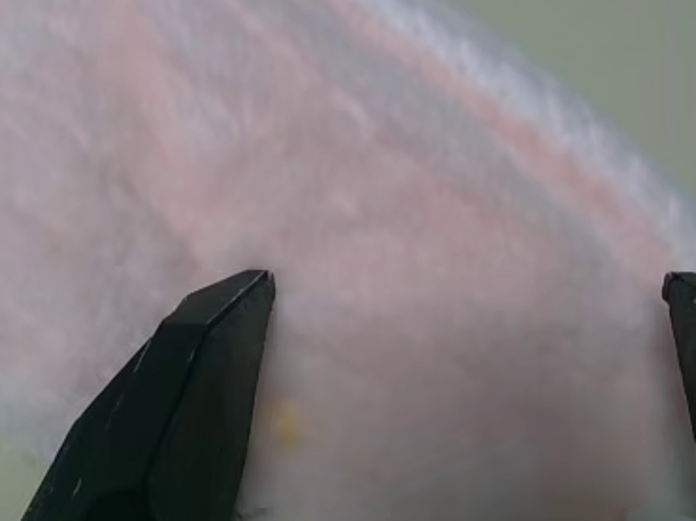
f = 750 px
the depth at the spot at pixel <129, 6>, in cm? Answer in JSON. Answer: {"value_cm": 14.8}
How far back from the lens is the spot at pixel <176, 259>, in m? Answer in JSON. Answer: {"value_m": 0.132}
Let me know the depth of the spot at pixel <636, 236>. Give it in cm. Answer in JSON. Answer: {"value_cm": 15.3}
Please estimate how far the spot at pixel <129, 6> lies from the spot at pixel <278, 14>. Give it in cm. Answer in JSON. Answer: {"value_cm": 3.0}
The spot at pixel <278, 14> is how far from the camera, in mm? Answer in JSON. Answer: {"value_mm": 156}
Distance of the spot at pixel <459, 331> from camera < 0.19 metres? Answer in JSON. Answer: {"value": true}
